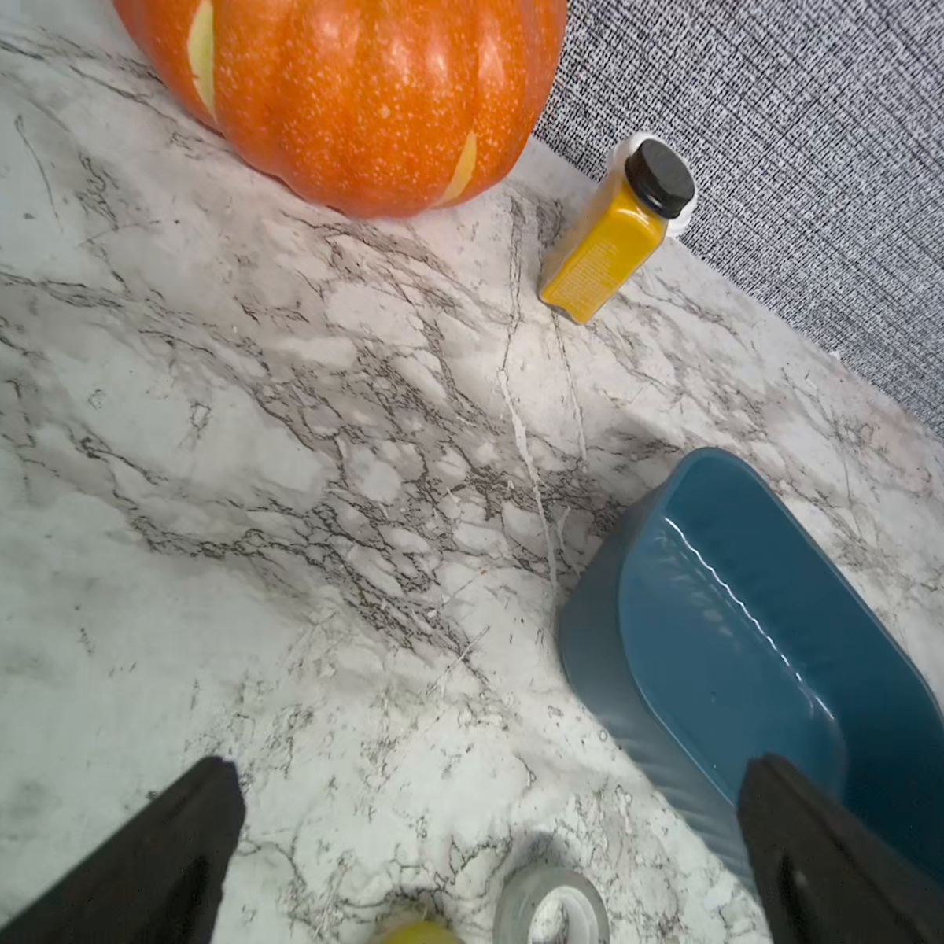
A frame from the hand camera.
Lining my fingers up with the yellow bottle near (646, 191) takes a sideways move of 9 cm right.
Centering the claw on the greyish tape roll means moving it 3 cm right and 15 cm down.
Seen from the wrist camera, the yellow bottle near (646, 191) sits off the gripper axis vertically, at 9 cm up.
Projected onto the approach axis, the distance from the fingertips to the greyish tape roll comes to 6 cm.
